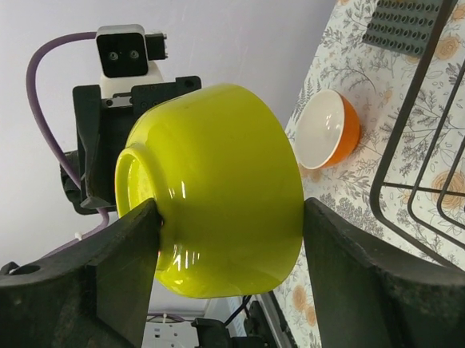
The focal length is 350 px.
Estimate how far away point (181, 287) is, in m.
0.143
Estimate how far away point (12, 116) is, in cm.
62.5
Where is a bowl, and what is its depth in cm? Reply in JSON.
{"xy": [206, 160], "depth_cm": 13.0}
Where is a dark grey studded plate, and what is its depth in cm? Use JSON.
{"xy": [403, 17], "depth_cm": 43.8}
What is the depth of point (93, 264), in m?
0.077
